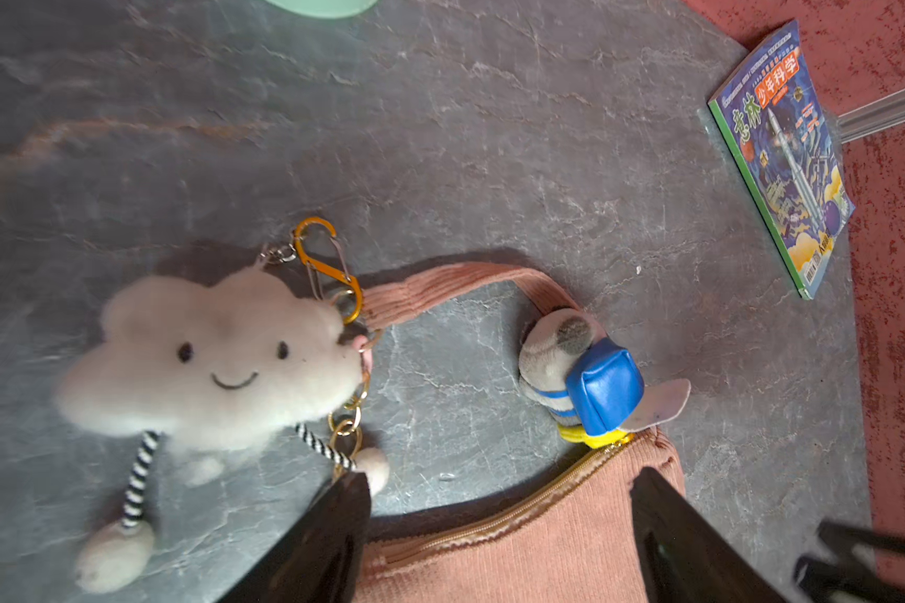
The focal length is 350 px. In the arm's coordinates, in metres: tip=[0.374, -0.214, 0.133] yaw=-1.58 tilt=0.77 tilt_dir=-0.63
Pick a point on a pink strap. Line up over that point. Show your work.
Pink strap: at (395, 303)
Where the gripper would land: (394, 409)
Gap right in the image ~ -0.004 m
Gap up in the image ~ 0.056 m
Image right, in the arm's axes = (cos(yaw), sin(yaw)) = (cos(-1.58), sin(-1.58)) = (-0.009, -1.000)
Image up, in the arm's axes = (-sin(yaw), cos(yaw)) = (1.000, -0.009)
Move = gap right * image right + gap up * image up = -0.004 * (-0.009, -1.000) + 0.056 * (1.000, -0.009) = (0.056, 0.003) m
Goal = tip + move = (0.374, -0.214) + (0.056, 0.003) = (0.430, -0.211) m
Length of the move = sqrt(0.056**2 + 0.003**2) = 0.056 m
Already lined up (within 0.02 m)? 0.056 >= 0.02, so no
